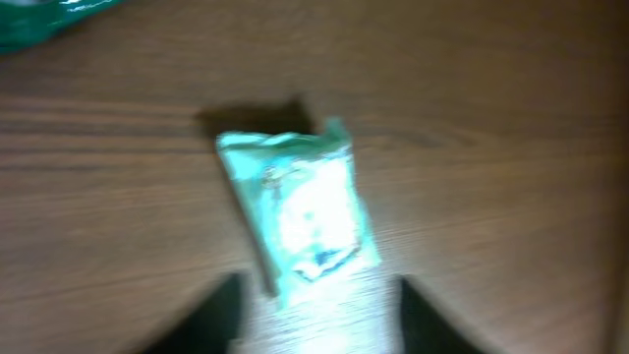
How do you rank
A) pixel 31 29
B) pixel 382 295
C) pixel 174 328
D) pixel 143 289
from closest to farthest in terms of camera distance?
pixel 174 328
pixel 31 29
pixel 143 289
pixel 382 295

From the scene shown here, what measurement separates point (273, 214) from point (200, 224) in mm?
55

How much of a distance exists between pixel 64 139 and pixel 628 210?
0.627 meters

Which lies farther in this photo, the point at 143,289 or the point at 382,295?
the point at 382,295

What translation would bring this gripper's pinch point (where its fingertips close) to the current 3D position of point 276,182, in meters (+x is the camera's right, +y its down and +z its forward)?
(-0.019, -0.031, 0.076)

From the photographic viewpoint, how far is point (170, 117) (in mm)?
184

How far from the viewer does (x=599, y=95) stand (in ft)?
1.190

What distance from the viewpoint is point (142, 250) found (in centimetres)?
18.9

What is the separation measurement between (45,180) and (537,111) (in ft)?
1.328

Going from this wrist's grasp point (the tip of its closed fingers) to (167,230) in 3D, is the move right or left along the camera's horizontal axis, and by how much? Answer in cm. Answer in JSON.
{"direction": "left", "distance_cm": 8.7}

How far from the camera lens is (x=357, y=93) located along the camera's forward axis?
0.232 m

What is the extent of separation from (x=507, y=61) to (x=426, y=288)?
22.3 cm

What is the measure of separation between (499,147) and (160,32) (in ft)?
0.980

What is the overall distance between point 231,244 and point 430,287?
0.194 meters

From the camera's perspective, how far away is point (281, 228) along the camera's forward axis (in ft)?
0.584

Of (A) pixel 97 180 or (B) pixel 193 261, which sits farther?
(B) pixel 193 261

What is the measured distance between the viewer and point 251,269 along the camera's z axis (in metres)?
0.219

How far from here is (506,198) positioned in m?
0.321

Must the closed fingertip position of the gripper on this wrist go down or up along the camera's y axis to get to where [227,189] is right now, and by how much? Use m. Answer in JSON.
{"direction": "up", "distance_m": 0.026}

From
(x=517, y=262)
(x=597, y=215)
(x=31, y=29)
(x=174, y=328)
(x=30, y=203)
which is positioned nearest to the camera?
(x=174, y=328)

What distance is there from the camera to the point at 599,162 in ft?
1.260

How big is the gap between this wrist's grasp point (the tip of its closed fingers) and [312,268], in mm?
96

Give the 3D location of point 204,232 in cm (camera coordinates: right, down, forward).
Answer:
(-6.8, 3.6, 20.2)

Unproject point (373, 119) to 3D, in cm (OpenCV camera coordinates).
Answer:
(4.7, -4.3, 24.2)

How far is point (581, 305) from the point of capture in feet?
1.380

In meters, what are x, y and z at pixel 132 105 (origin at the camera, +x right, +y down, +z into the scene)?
(-0.099, -0.039, 0.175)

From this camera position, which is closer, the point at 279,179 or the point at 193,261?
the point at 279,179
